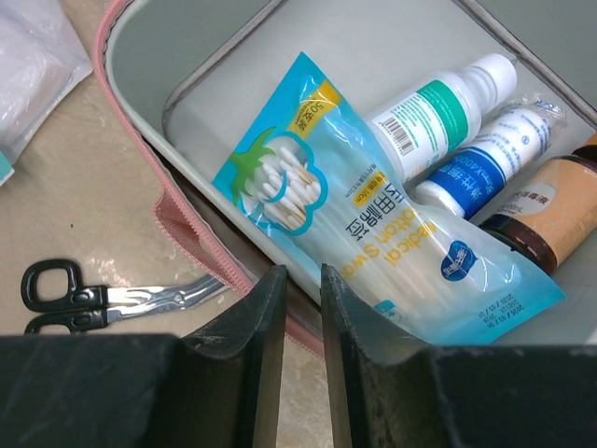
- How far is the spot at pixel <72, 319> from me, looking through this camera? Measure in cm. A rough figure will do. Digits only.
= 21
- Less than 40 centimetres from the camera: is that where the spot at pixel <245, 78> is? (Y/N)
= Y
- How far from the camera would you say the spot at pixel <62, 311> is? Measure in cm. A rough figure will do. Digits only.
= 21
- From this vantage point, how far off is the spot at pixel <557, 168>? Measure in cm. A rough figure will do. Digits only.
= 20
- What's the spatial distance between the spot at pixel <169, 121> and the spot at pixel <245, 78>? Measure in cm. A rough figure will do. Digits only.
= 6
